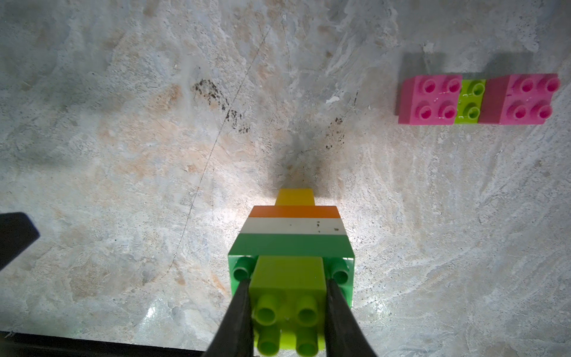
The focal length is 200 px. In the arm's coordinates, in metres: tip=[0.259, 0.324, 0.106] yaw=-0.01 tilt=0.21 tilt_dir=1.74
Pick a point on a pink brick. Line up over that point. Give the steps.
Pink brick: at (516, 103)
Where the gripper would land: (291, 290)
Offset right in the image ≈ 0.155 m
Offset up in the image ≈ 0.086 m
Image right, in the arm's axes = (cos(yaw), sin(yaw)) = (cos(-0.01), sin(-0.01)) = (1.000, -0.010)
Image up, in the arm's axes = (-sin(yaw), cos(yaw)) = (0.010, 1.000)
Move = offset right × image right + offset up × image up = 0.155 × (1.000, -0.010) + 0.086 × (0.010, 1.000) = (0.156, 0.084) m
Goal = tip + move = (0.259, 0.324) + (0.156, 0.084) = (0.415, 0.408) m
Distance to move = √(0.156² + 0.084²) = 0.177 m
Lined up before moving (within 0.02 m)? 0.177 ≥ 0.02, so no
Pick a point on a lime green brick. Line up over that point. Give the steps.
Lime green brick: at (473, 86)
Where the gripper would land: (291, 290)
Offset right in the image ≈ 0.134 m
Offset up in the image ≈ 0.098 m
Image right, in the arm's axes = (cos(yaw), sin(yaw)) = (cos(-0.01), sin(-0.01)) = (1.000, -0.010)
Image up, in the arm's axes = (-sin(yaw), cos(yaw)) = (0.010, 1.000)
Move = offset right × image right + offset up × image up = 0.134 × (1.000, -0.010) + 0.098 × (0.010, 1.000) = (0.135, 0.097) m
Goal = tip + move = (0.259, 0.324) + (0.135, 0.097) = (0.394, 0.421) m
Distance to move = √(0.135² + 0.097²) = 0.166 m
Lined up before moving (within 0.02 m)? 0.166 ≥ 0.02, so no
